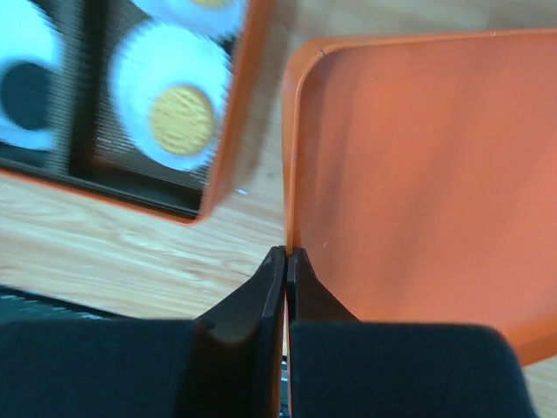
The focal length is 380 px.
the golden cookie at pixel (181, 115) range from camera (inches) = 10.3
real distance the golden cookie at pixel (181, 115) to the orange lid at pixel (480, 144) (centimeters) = 19.3
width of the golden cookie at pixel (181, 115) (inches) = 1.9
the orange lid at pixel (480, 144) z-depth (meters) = 0.174
